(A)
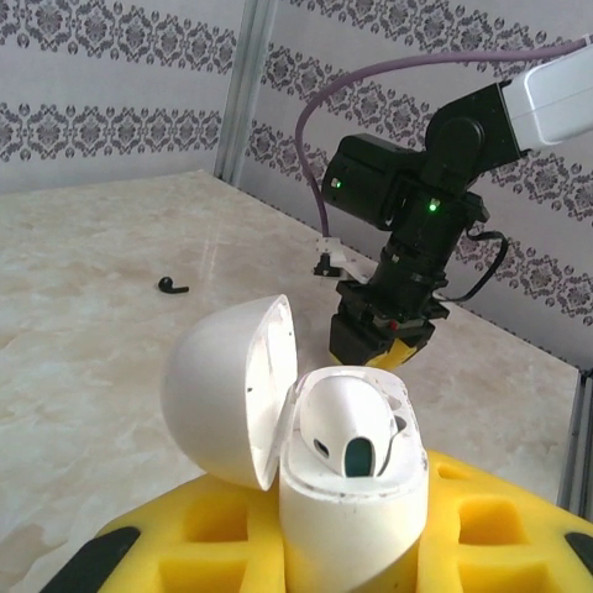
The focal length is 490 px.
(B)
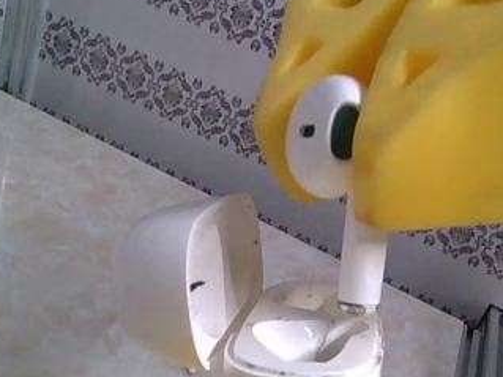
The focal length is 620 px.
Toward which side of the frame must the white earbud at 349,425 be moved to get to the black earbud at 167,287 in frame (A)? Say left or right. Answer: left
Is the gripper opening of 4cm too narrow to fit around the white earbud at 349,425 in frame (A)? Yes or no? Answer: No
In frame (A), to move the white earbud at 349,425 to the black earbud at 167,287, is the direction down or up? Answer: up
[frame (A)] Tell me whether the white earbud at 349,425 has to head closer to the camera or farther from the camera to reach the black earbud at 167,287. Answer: farther
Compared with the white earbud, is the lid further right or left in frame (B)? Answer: left
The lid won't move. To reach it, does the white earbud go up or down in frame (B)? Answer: down
